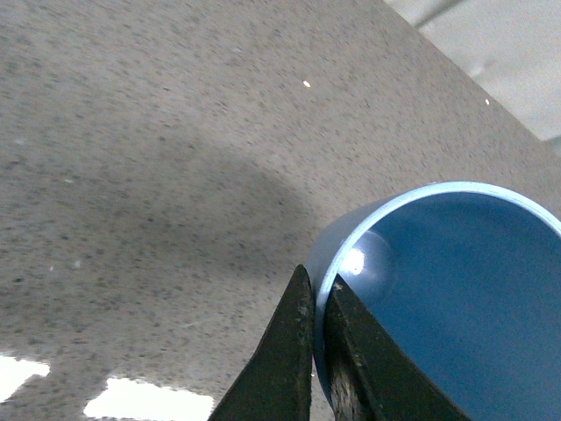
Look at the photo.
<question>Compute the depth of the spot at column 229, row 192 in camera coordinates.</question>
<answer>about 236 millimetres</answer>
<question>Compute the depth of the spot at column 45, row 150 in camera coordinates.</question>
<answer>about 187 millimetres</answer>
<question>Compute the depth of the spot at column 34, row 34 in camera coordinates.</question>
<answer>about 195 millimetres</answer>
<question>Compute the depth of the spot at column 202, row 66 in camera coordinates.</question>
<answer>about 242 millimetres</answer>
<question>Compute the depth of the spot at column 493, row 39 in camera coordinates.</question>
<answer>about 362 millimetres</answer>
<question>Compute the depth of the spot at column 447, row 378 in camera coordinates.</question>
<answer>about 131 millimetres</answer>
